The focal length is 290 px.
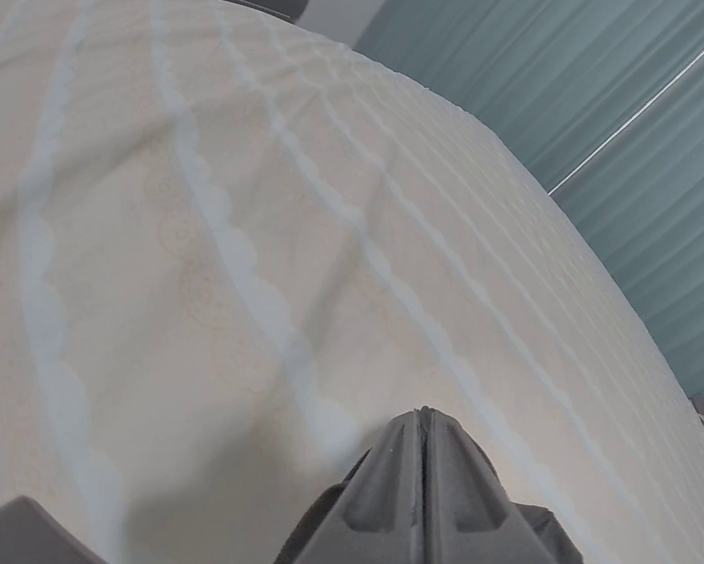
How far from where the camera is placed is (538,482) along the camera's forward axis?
4.85 inches

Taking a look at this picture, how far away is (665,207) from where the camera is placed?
72.4 cm

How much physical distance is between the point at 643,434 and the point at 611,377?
9.5 cm

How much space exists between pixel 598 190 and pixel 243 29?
138.2 centimetres

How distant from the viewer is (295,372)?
108 mm

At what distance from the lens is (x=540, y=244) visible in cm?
38.0

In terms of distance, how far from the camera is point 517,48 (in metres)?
1.00

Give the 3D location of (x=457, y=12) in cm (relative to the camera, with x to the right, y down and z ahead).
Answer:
(49.3, -150.4, 114.4)

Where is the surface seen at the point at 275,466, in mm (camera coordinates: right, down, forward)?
(-27, 59, 86)

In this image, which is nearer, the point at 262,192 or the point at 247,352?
the point at 247,352

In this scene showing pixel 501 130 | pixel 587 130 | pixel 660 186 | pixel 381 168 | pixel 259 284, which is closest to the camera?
pixel 259 284

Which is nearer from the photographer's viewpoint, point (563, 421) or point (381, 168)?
point (563, 421)

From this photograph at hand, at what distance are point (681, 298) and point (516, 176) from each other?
3.494ft

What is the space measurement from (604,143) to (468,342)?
4.493 feet

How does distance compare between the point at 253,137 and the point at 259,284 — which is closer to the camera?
the point at 259,284

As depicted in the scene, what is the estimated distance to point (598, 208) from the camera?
953 millimetres

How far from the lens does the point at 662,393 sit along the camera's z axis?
381 mm

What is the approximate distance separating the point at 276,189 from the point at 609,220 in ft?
4.62

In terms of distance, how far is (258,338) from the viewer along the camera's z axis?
0.357ft

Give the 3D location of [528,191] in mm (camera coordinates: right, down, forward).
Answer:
(445, -236, 626)

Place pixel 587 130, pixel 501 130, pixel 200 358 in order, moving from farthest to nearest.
1. pixel 501 130
2. pixel 587 130
3. pixel 200 358

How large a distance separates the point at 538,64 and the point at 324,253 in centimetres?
155.1

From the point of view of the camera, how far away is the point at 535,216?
48.2 cm
